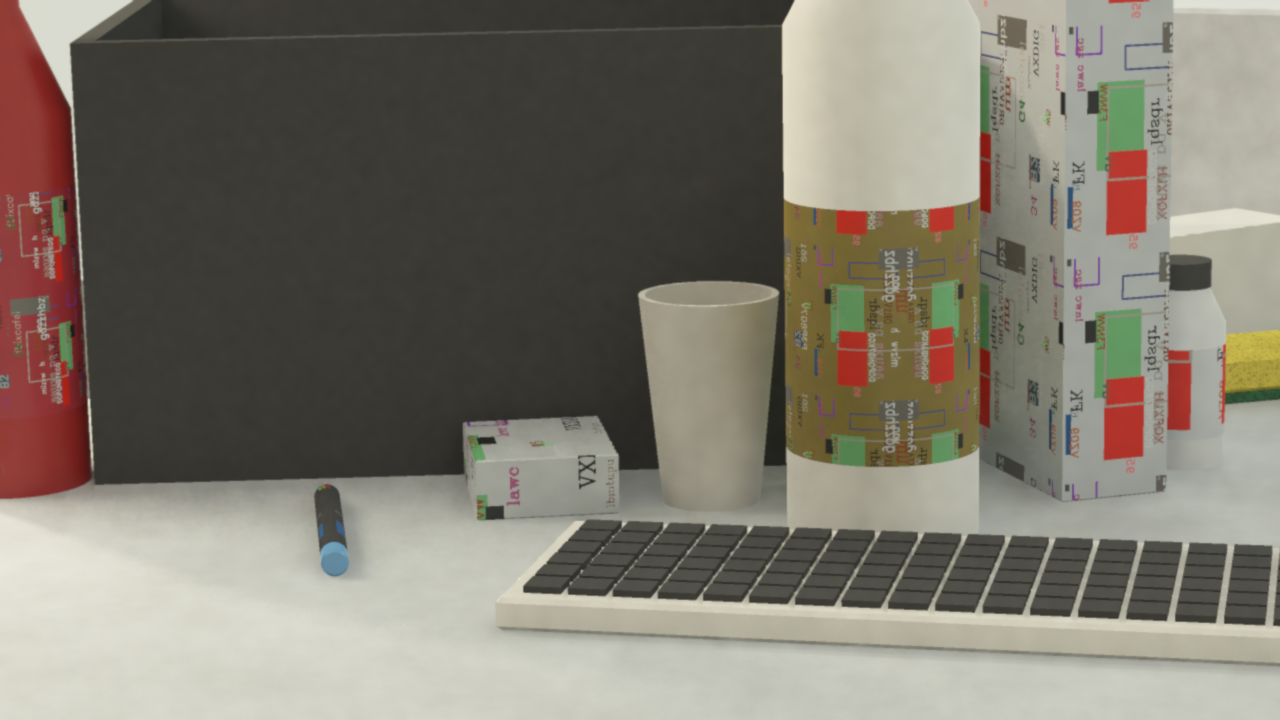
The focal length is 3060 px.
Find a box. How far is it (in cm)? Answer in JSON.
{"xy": [540, 468], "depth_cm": 143.9}
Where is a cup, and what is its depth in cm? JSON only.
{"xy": [710, 389], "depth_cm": 143.2}
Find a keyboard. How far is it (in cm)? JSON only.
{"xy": [906, 591], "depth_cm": 125.0}
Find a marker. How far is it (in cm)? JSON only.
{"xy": [331, 530], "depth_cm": 138.0}
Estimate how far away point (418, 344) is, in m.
1.518
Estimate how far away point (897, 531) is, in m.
1.341
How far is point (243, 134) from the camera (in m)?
1.494
